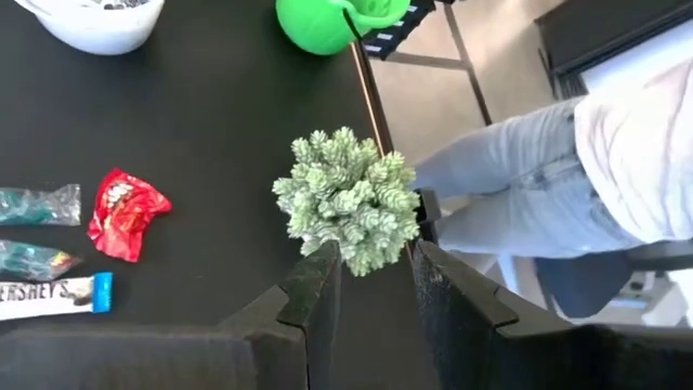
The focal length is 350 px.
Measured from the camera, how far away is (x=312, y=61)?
512mm

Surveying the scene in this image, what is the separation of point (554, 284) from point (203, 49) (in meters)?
1.224

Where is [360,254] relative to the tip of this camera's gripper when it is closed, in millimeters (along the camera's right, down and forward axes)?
(1, 35, 231)

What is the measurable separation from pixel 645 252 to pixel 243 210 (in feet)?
4.220

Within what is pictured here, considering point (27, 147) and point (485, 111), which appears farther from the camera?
point (485, 111)

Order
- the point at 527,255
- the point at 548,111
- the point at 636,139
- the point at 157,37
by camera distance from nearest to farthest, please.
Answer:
the point at 157,37 < the point at 636,139 < the point at 548,111 < the point at 527,255

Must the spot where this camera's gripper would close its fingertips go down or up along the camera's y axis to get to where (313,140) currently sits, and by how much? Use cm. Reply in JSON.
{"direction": "up", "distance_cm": 7.6}

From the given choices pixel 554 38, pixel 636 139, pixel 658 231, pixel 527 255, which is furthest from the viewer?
pixel 554 38

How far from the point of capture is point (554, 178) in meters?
0.733

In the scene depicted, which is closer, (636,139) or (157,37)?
(157,37)

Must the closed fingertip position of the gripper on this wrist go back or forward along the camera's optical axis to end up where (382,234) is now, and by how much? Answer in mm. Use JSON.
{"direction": "forward", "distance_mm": 221}

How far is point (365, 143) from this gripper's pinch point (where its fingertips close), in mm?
280

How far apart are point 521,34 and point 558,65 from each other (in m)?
0.377

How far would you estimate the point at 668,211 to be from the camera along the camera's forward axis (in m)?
0.597

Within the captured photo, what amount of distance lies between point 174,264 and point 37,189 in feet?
0.446

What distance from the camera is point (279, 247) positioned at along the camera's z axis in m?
0.408

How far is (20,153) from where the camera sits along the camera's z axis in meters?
0.315

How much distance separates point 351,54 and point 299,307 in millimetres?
549

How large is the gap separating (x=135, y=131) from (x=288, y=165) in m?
0.170

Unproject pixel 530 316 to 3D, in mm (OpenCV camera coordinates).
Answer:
(33, 21, 62)

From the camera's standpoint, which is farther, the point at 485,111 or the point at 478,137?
the point at 485,111

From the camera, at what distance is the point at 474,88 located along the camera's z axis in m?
2.155

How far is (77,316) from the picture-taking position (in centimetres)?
30.2

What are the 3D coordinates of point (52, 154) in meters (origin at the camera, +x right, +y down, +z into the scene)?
(-0.279, -0.041, 0.327)

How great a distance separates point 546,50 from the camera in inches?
104.48

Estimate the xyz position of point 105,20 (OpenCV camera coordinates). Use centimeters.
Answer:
(-20.4, -14.9, 29.1)

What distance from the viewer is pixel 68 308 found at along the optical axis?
0.293 metres
